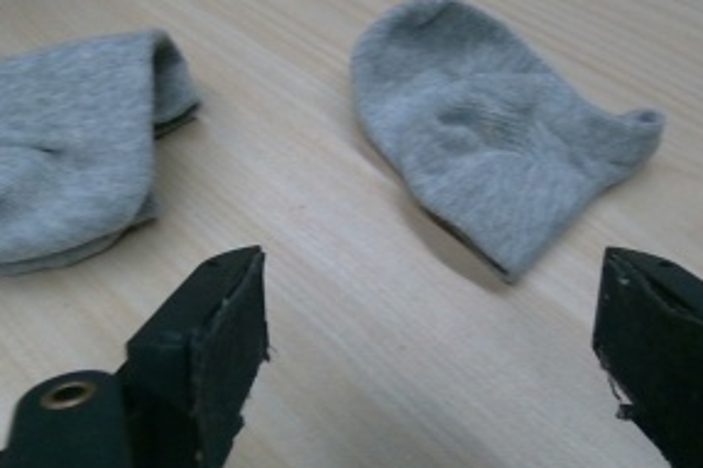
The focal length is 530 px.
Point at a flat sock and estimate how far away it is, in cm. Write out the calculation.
Position in the image: (491, 126)
Endpoints: (377, 20), (589, 202)
Size in the image = sqrt((589 - 377)**2 + (202 - 20)**2) = 279 px
Physical size ~ 9.3 cm
Distance from the camera = focal length * physical size / size in the image = 530 * 9.3 / 279 = 17.7 cm
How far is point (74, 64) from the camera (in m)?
0.151
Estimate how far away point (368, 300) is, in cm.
15.1
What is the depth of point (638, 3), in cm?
24.4
